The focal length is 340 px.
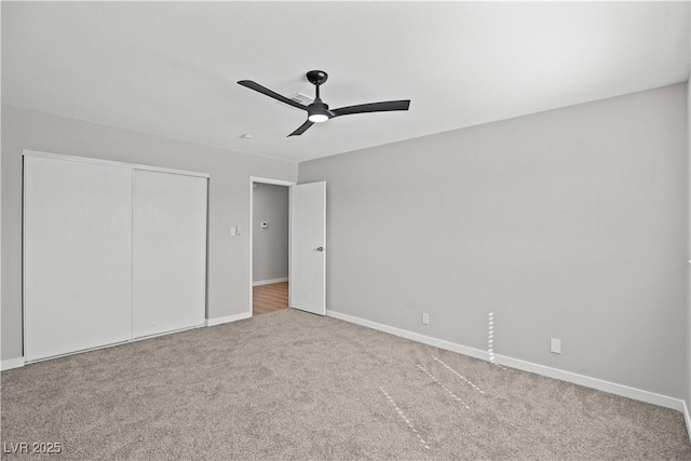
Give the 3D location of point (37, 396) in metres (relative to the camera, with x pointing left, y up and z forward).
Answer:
(2.37, -1.28, 2.64)

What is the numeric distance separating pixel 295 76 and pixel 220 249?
296cm

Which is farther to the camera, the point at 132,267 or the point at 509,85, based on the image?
the point at 132,267

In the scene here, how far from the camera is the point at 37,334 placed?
329 centimetres

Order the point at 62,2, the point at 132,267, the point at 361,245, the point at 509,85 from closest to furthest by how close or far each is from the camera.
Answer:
the point at 62,2
the point at 509,85
the point at 132,267
the point at 361,245

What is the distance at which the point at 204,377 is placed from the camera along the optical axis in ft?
9.89

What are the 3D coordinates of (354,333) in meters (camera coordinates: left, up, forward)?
(-0.11, -1.28, 4.29)

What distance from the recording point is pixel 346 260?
4895mm

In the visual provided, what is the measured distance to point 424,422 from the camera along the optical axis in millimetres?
2361

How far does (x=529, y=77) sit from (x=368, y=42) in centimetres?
126

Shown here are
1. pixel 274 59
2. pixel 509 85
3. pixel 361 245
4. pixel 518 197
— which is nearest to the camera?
pixel 274 59

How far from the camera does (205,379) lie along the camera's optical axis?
9.75 ft

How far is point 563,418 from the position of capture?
242cm

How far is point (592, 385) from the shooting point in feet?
9.37

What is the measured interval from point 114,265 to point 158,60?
2478 millimetres

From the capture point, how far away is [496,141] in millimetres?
3441

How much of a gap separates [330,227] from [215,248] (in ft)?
5.37

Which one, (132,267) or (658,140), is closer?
(658,140)

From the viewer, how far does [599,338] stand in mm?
2832

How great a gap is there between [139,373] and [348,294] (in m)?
2.61

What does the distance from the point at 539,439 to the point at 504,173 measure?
2.26m

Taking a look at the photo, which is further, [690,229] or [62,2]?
[690,229]

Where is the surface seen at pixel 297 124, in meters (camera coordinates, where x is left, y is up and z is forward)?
(0.51, 1.11, 3.62)
